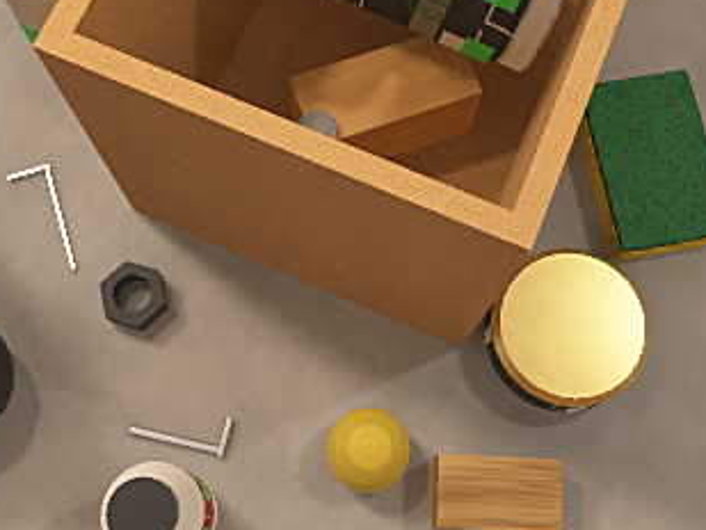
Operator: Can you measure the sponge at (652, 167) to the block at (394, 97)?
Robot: 15.5 centimetres
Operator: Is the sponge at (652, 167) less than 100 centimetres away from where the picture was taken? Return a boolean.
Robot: True
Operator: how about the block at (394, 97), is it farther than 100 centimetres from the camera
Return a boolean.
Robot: False
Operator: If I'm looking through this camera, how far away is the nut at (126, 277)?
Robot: 59.2 centimetres
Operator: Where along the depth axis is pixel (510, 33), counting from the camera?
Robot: 51.7 centimetres
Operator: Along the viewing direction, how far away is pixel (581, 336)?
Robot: 56.6 centimetres
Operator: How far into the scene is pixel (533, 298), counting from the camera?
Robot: 57.1 centimetres
